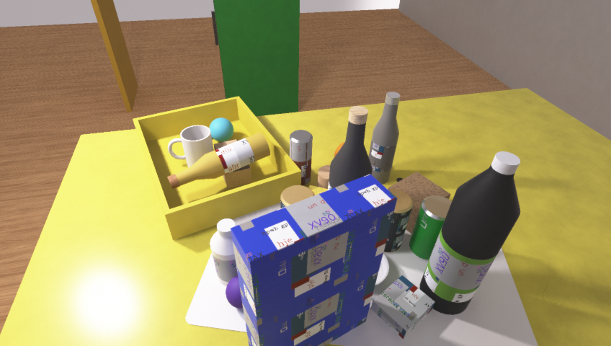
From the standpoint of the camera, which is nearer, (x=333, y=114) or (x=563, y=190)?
(x=563, y=190)

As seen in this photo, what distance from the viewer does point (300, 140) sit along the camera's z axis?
806 mm

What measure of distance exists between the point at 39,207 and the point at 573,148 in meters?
2.405

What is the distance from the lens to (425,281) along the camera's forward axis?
2.100 feet

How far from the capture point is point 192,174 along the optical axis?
2.602 ft

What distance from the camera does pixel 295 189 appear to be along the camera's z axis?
69.3 centimetres

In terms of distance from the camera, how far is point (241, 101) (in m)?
1.055

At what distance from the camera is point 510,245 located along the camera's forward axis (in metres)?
0.760

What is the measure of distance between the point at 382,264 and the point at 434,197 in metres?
0.163

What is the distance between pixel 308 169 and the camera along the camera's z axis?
864mm

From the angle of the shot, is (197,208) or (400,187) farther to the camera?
(400,187)

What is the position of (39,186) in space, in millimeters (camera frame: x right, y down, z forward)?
(-1539, 77, 2081)

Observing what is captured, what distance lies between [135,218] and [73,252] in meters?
0.130

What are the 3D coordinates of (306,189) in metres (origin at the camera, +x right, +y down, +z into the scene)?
(0.002, 0.031, 0.696)

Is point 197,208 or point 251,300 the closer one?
point 251,300

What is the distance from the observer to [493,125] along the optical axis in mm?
1139

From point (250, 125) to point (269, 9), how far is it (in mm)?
1539
